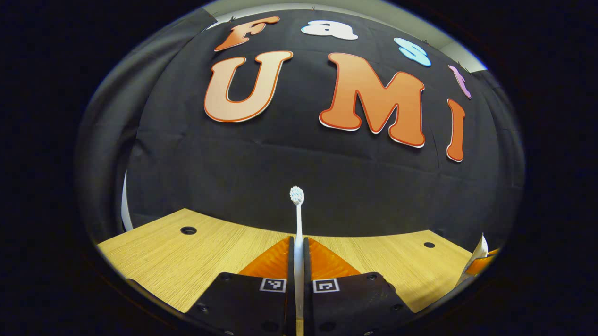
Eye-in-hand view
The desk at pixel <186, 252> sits 262 mm from the camera.
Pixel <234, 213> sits 497 mm from the camera.
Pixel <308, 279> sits 67 mm from the camera.
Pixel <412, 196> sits 452 mm from the camera.
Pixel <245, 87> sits 408 mm from the camera.
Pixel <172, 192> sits 489 mm from the camera.
